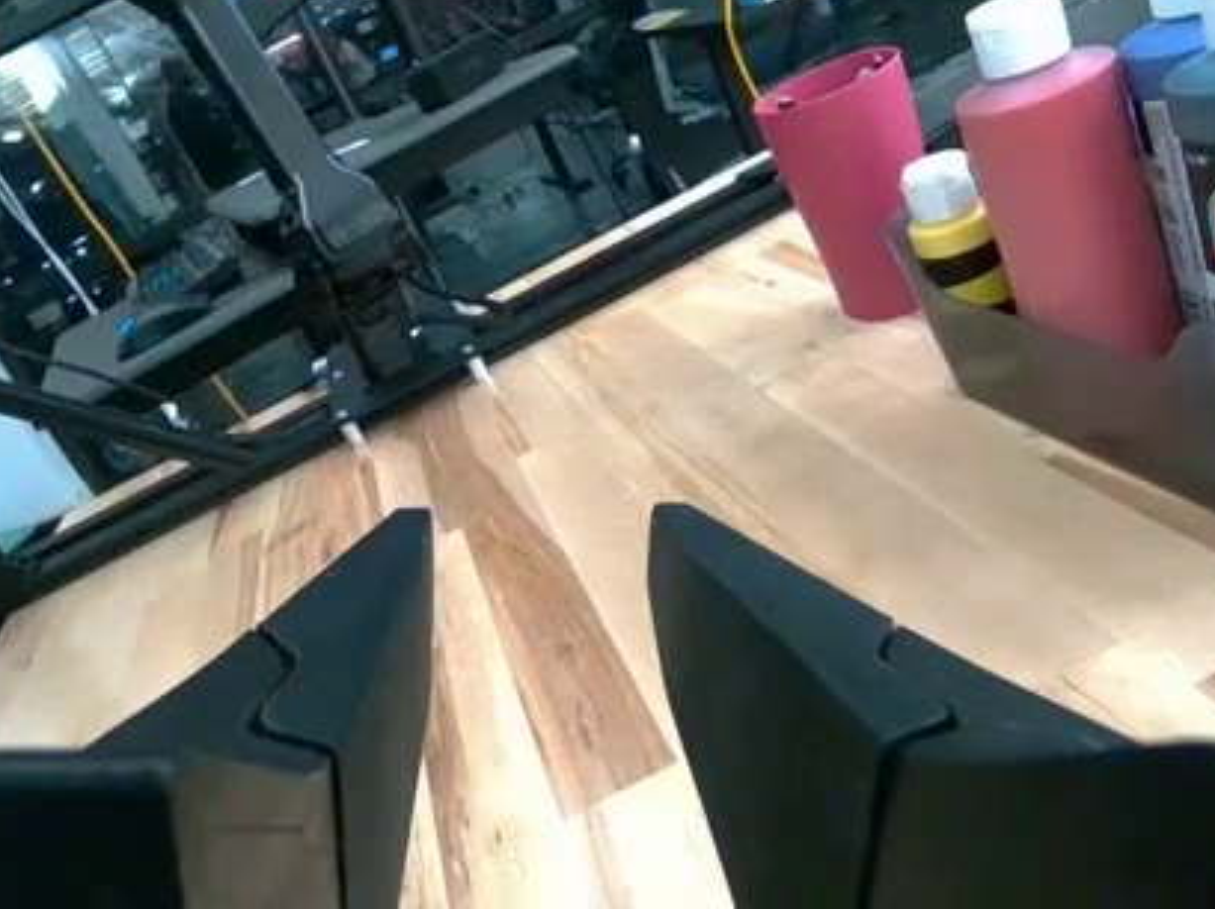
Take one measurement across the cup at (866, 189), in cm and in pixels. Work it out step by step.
Physical size: about 14.6 cm
Edges: (819, 63), (912, 310)
Apparent size = sqrt((912 - 819)^2 + (310 - 63)^2) = 264 px
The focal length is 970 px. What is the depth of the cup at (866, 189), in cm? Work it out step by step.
Distance = focal length * physical size / apparent size = 970 * 14.6 / 264 = 53.6 cm
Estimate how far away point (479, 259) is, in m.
3.94
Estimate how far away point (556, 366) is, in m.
0.69
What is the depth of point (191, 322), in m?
1.20
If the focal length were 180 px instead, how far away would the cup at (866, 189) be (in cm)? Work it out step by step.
Distance = focal length * physical size / apparent size = 180 * 14.6 / 264 = 10.0 cm
